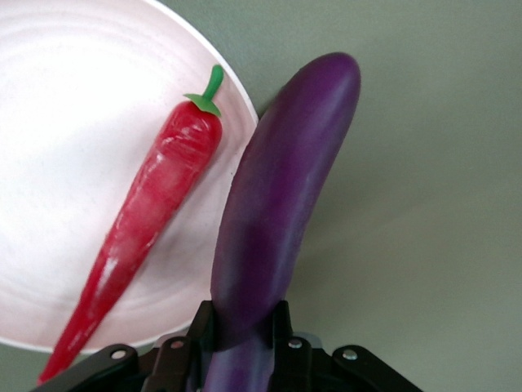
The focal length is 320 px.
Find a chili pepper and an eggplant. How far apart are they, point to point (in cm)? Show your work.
Chili pepper: pixel (183, 147), depth ~ 16.7 cm
Eggplant: pixel (294, 144), depth ~ 13.3 cm
Difference in the image plane ~ 5.5 cm
Depth difference = 16.7 - 13.3 = 3.4 cm
Distance = sqrt(difference in the image plane**2 + depth difference**2) = sqrt(5.5**2 + 3.4**2) = 6.5 cm
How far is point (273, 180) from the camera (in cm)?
13.3
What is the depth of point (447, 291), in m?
0.247
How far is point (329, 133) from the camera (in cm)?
13.6
